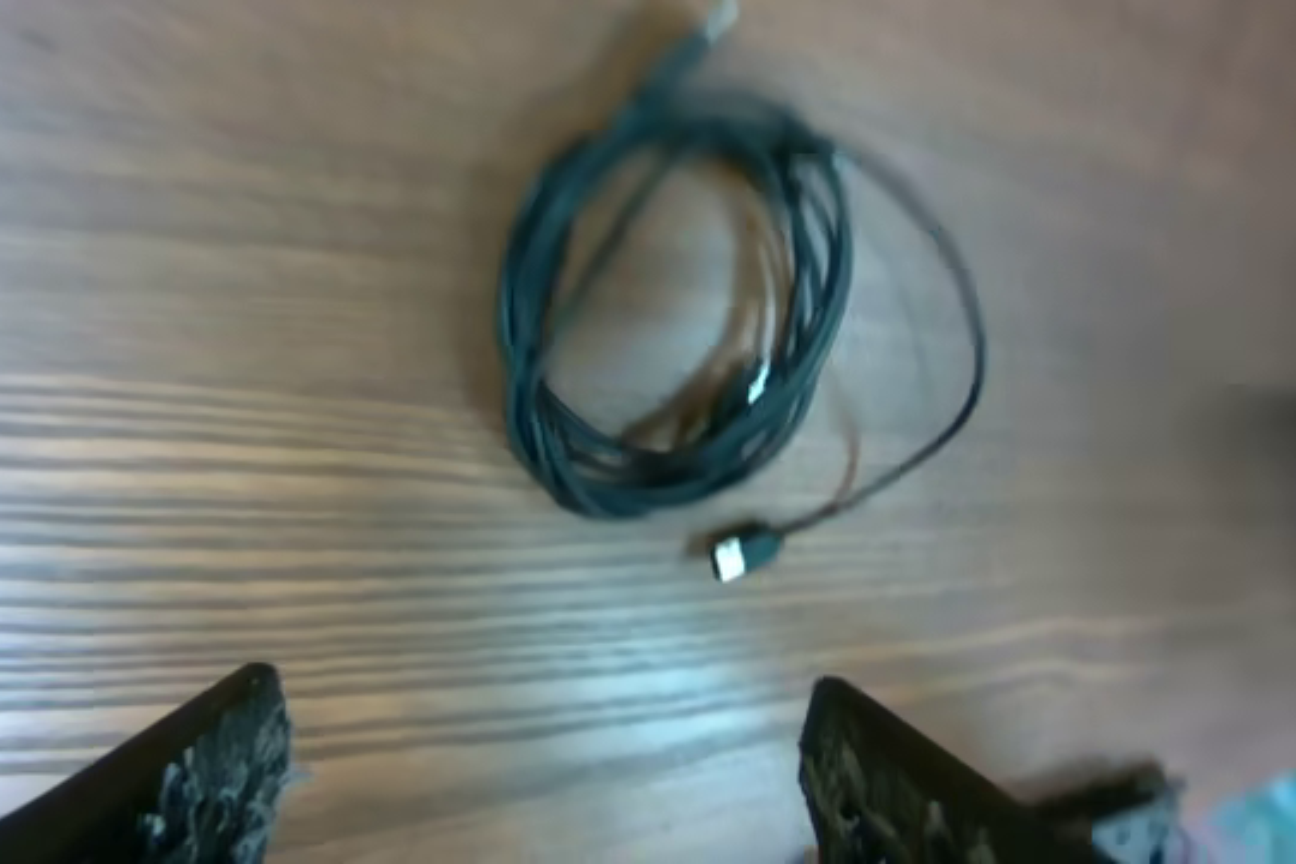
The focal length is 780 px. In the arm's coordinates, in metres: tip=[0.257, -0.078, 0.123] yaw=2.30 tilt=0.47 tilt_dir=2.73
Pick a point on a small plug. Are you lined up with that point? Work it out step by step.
Small plug: pixel (742, 550)
Where the gripper would land: (341, 432)
Offset right in the picture ≈ 0.144 m
Offset up in the picture ≈ -0.061 m
Picture right, in the arm's axes = (cos(yaw), sin(yaw)) = (cos(2.30), sin(2.30)) = (-0.666, 0.746)
Picture up, in the arm's axes = (-sin(yaw), cos(yaw)) = (-0.746, -0.666)
Move = offset right × picture right + offset up × picture up = 0.144 × (-0.666, 0.746) + (-0.061) × (-0.746, -0.666) = (-0.050, 0.148) m
Goal = tip + move = (0.257, -0.078) + (-0.050, 0.148) = (0.207, 0.070) m
Length of the move = √((-0.050)² + 0.148²) = 0.156 m
Lined up (within 0.02 m)? 0.156 ≥ 0.02, so no
